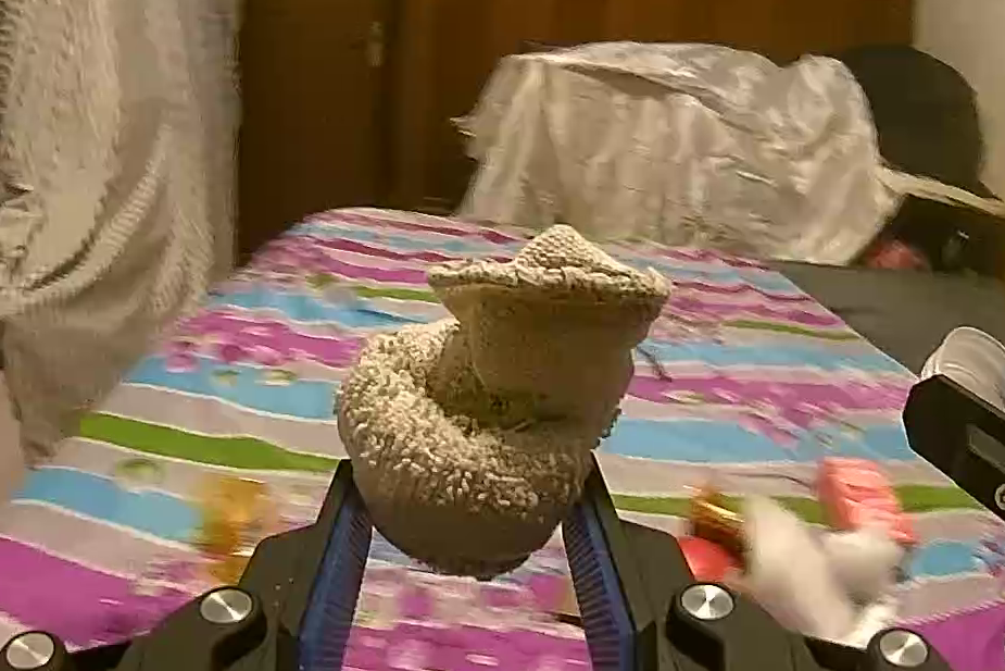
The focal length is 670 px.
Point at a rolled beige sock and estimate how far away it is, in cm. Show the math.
Pixel: (495, 407)
Edges: (401, 552), (571, 230)
Span in pixels = √((571 - 401)² + (552 - 230)²) = 364 px
Real span ≈ 5.8 cm
Depth = focal length · real span / span in pixels = 670 · 5.8 / 364 = 10.7 cm
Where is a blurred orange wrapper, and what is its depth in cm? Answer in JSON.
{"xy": [227, 510], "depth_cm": 38.0}
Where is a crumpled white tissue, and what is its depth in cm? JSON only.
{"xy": [823, 568], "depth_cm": 33.6}
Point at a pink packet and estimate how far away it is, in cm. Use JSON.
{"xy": [858, 496], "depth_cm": 46.0}
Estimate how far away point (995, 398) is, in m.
0.138
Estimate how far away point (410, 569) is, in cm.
39.5
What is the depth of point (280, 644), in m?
0.072
